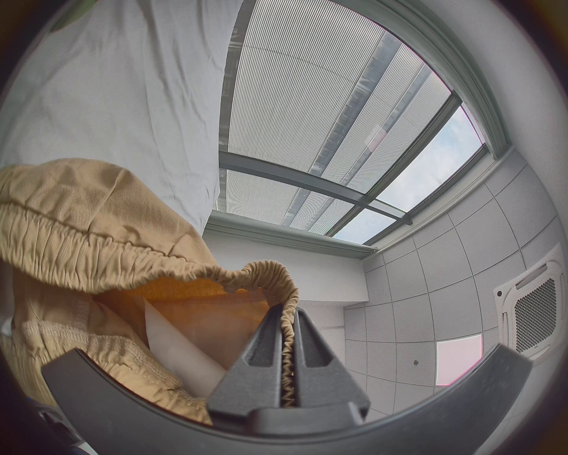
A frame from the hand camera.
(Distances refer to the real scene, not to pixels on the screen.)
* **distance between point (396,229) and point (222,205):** 261 cm
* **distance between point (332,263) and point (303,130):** 207 cm
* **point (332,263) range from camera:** 250 cm
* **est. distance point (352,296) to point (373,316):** 55 cm
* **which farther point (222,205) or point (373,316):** point (373,316)
